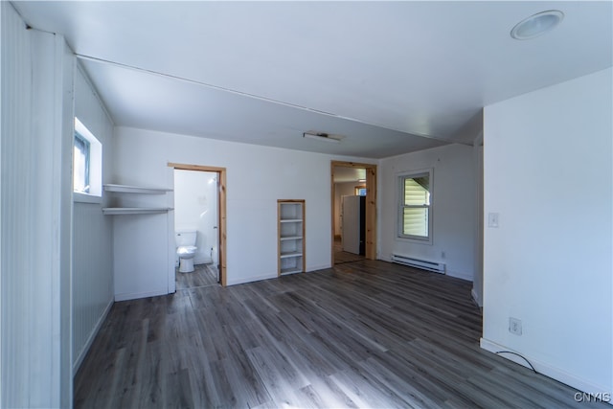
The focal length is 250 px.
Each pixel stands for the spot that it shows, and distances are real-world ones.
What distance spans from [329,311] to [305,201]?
7.82 feet

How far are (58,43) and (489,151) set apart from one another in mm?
3263

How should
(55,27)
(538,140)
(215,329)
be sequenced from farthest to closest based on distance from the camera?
(215,329)
(538,140)
(55,27)

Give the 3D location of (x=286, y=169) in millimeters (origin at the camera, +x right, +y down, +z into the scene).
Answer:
(-380, -686, 4746)

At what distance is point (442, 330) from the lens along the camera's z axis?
102 inches

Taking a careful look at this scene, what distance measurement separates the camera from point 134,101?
251 cm

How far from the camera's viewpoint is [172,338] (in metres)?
2.45

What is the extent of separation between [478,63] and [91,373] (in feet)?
12.0

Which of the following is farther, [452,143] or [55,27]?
[452,143]

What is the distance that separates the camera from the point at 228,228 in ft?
13.5

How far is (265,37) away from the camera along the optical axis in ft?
4.65

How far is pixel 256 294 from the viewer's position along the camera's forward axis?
12.1 ft

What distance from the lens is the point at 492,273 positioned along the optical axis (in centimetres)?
226

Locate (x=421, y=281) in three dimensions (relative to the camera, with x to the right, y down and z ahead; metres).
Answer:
(2.02, 1.34, 4.29)

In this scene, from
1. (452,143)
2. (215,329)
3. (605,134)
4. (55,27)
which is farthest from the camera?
(452,143)

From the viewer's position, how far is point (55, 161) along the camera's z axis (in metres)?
1.36

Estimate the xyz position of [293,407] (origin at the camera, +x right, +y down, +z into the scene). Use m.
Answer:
(-0.08, 1.33, 1.60)

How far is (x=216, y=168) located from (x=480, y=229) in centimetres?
397

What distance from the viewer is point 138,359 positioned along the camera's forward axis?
6.89 ft

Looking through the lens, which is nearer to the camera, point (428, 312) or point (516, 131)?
point (516, 131)

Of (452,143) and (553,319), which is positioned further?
(452,143)

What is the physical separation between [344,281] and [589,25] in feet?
12.7

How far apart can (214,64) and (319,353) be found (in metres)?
2.48
